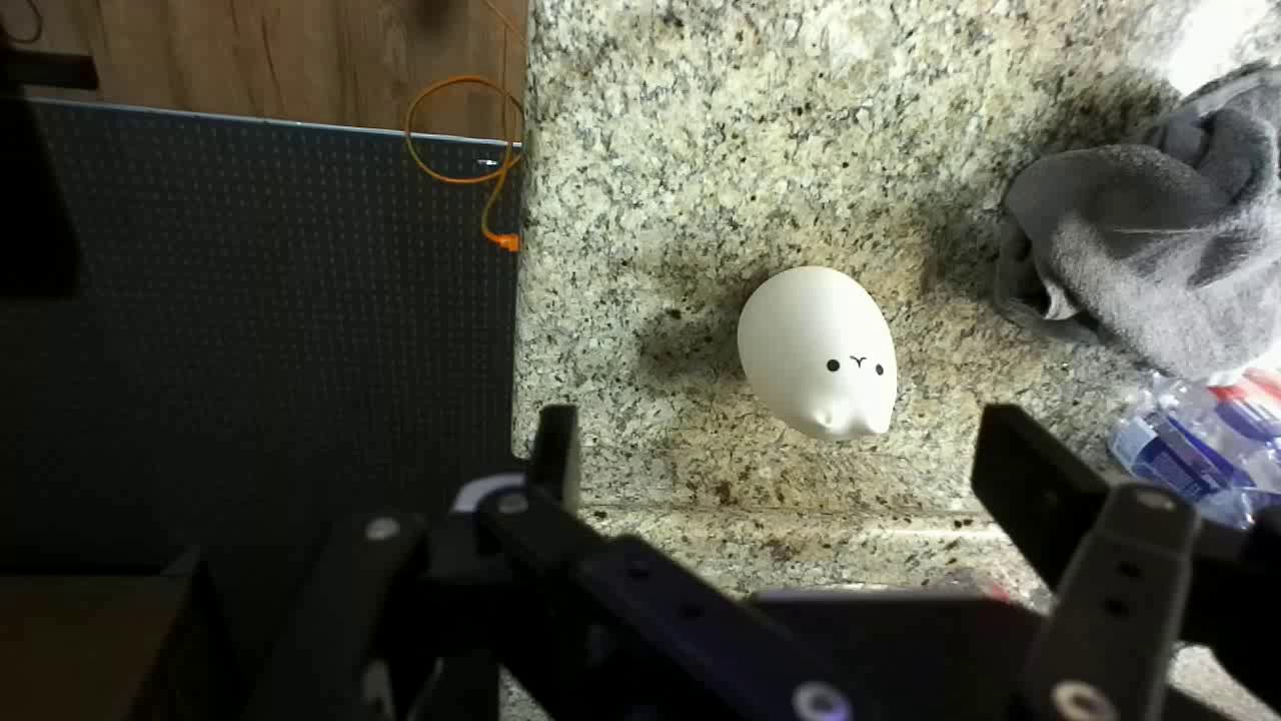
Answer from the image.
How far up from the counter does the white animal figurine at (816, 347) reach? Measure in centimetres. 14.7 centimeters
